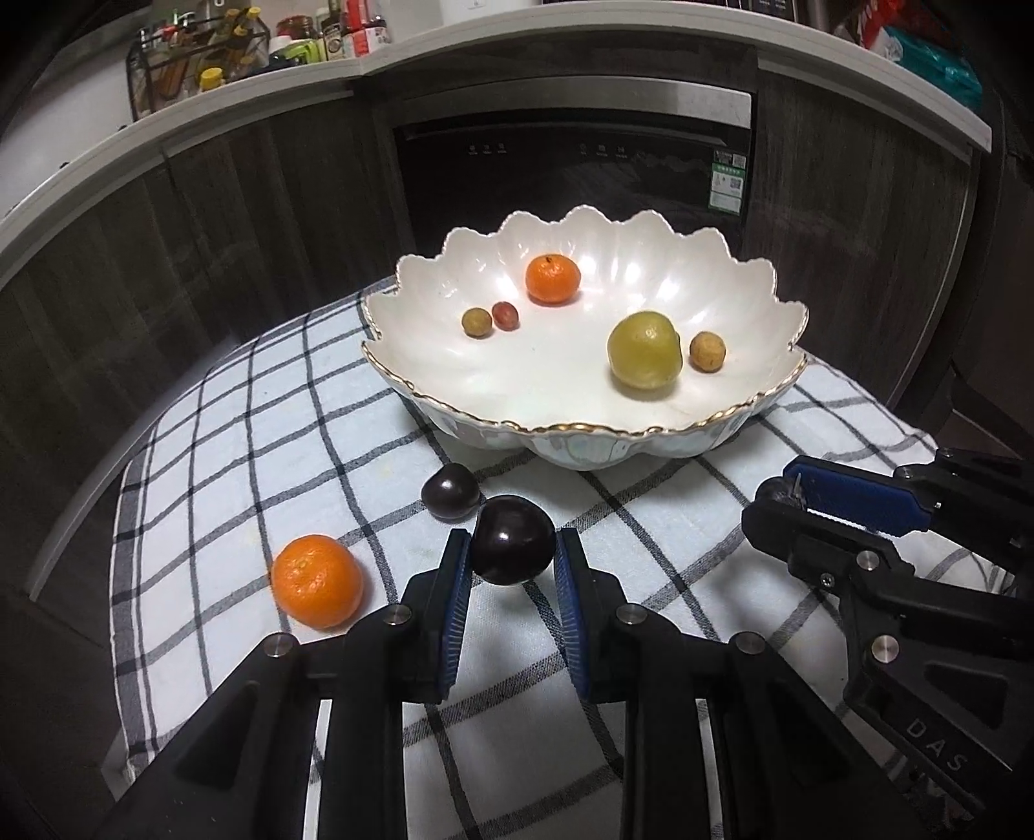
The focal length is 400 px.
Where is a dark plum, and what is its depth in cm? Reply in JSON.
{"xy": [512, 540], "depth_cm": 11.2}
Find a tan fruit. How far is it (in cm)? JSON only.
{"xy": [706, 351], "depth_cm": 23.2}
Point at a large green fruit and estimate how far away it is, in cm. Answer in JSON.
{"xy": [645, 349], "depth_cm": 21.1}
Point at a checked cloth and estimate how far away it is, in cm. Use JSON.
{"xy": [272, 414], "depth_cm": 27.1}
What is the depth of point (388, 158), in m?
0.587
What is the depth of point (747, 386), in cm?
20.8
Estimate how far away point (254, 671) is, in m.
0.055
